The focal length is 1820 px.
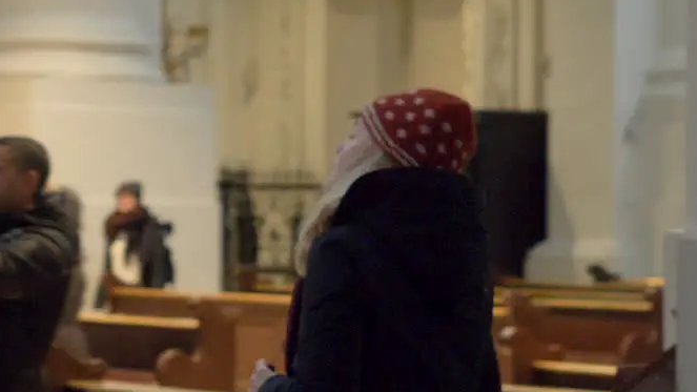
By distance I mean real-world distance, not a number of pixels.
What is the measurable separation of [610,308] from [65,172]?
4.11m

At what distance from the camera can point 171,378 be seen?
25.1ft

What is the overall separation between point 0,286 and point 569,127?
1147 centimetres

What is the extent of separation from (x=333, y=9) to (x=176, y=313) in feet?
31.2

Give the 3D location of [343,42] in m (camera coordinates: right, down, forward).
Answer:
(-0.05, -1.60, 19.04)

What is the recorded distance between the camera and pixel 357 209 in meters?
2.95

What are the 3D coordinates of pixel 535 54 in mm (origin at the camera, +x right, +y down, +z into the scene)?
(1700, -1290, 16506)

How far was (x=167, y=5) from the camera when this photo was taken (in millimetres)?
17967

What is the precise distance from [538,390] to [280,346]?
9.71 ft

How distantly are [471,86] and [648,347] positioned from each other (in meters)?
10.1

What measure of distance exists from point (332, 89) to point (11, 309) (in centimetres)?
1437

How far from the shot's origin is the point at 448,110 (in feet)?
9.83

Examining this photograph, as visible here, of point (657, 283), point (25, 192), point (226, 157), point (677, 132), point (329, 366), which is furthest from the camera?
point (226, 157)

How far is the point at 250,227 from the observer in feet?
60.5

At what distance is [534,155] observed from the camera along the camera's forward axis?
1569 cm

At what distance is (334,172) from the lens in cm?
305

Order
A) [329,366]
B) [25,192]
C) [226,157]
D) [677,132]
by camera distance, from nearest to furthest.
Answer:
[329,366] < [25,192] < [677,132] < [226,157]

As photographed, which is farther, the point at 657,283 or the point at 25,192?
the point at 657,283

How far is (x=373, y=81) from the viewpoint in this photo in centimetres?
1934

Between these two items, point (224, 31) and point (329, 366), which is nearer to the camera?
point (329, 366)

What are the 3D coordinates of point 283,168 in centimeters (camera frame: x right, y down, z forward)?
(-67, -28, 1885)

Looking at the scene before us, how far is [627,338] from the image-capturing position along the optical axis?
837cm

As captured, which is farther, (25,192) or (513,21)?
(513,21)
